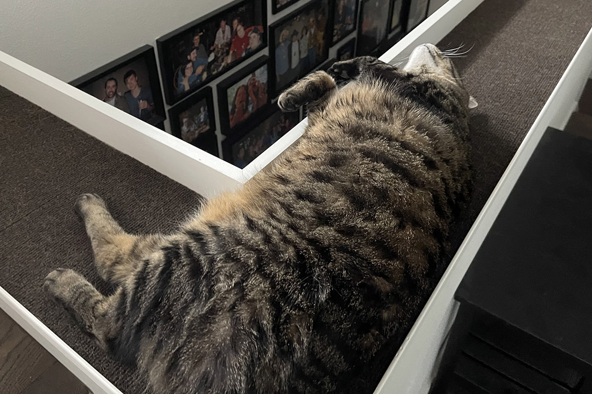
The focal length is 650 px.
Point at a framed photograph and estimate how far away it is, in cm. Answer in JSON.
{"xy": [129, 85], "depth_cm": 174.0}
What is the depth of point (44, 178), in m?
1.219
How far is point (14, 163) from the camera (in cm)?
123.7
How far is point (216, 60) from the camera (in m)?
1.978
